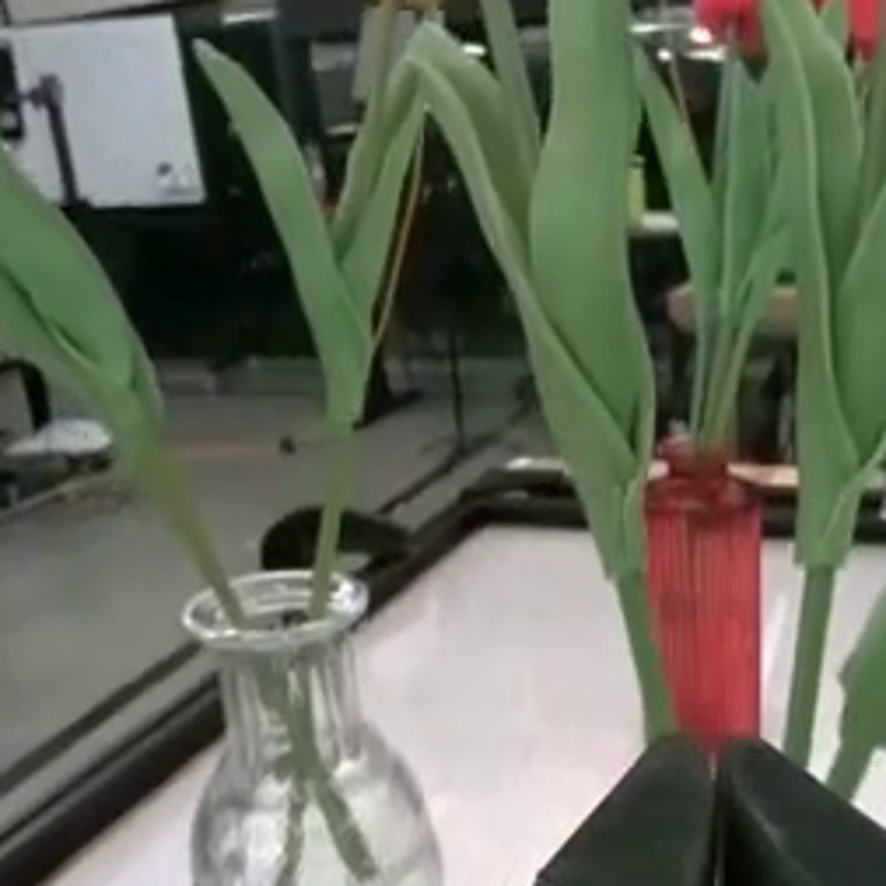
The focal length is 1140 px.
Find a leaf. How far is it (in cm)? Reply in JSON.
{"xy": [348, 379], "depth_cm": 31.0}
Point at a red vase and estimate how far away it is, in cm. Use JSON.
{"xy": [705, 509], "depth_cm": 45.8}
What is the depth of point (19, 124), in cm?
373.5
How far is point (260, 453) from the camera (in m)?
4.29
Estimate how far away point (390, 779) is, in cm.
34.2
